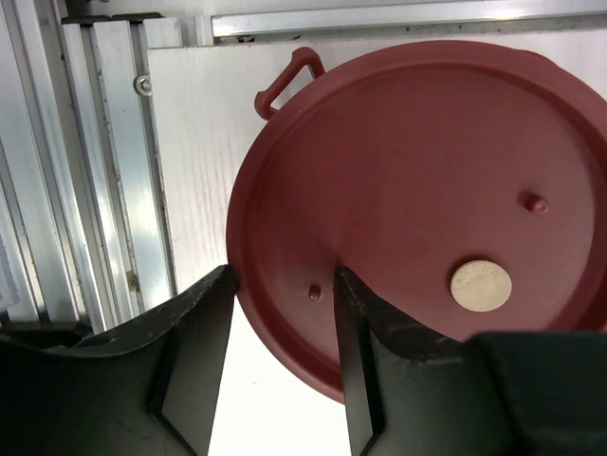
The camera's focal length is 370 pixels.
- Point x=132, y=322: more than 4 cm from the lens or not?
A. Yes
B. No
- A
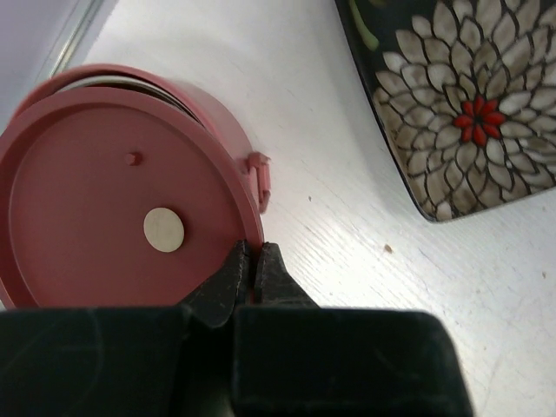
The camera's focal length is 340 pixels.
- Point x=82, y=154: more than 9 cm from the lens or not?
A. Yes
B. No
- A
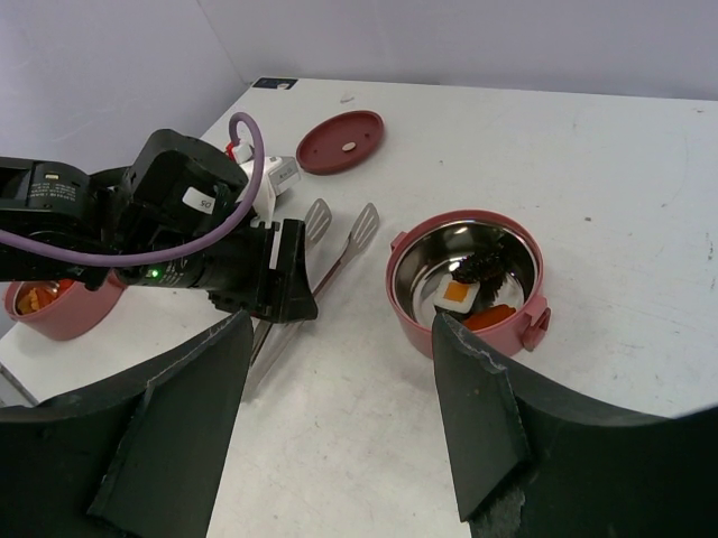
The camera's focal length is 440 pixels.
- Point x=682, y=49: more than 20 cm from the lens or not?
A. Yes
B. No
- A
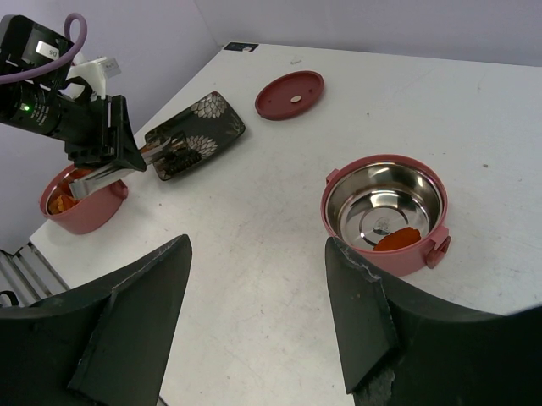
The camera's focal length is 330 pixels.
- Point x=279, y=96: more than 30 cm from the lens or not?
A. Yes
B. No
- A
